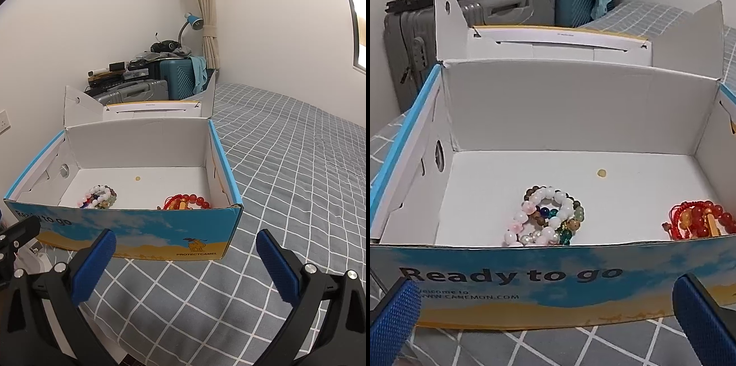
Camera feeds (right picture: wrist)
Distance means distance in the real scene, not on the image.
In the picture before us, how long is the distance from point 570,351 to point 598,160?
23.2 centimetres

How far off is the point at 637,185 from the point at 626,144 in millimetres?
63

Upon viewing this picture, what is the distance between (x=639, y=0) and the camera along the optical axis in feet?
3.76

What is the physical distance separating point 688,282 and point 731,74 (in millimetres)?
867

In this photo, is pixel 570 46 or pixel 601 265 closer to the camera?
pixel 601 265

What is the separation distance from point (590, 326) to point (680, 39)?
17.36 inches

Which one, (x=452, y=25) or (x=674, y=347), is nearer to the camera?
(x=674, y=347)

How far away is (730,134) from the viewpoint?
0.32 meters

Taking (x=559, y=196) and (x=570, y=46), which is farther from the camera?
(x=570, y=46)

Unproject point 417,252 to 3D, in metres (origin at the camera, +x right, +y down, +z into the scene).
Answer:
(-0.067, 0.035, 0.143)

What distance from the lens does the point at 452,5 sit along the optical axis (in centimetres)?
35.8

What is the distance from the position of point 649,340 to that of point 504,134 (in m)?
0.27

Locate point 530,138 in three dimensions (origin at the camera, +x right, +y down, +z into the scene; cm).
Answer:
(-2.6, -5.3, 37.4)

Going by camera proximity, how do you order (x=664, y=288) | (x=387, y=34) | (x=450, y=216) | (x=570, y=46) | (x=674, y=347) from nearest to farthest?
(x=664, y=288), (x=674, y=347), (x=450, y=216), (x=570, y=46), (x=387, y=34)

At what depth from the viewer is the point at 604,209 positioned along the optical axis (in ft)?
1.05

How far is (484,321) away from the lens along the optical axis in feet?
0.68

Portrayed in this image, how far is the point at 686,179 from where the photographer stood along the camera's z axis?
37.1 centimetres

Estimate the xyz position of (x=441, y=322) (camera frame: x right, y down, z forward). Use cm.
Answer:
(-8.3, 10.4, 20.8)

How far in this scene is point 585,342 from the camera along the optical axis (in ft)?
0.73

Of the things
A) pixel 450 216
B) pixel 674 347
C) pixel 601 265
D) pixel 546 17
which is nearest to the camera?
pixel 601 265

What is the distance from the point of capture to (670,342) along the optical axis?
219 mm

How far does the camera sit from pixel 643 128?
0.38 metres

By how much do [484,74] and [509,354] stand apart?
0.27m
